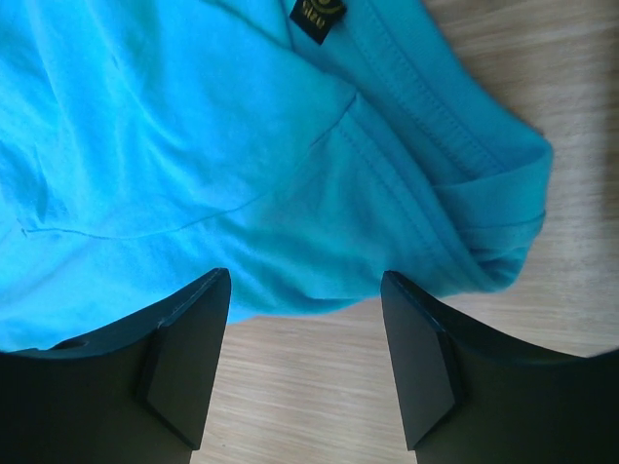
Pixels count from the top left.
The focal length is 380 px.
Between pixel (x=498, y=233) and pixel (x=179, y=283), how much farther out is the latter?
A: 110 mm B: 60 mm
B

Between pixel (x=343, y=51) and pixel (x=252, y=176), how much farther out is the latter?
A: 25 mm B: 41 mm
A

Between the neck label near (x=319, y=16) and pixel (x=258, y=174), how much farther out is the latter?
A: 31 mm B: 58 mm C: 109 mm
A

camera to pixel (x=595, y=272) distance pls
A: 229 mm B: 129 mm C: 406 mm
B

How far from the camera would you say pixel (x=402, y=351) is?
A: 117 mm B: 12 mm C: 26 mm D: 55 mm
A

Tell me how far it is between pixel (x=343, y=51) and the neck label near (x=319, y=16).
14 mm

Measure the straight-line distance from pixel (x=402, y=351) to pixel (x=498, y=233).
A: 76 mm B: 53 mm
B

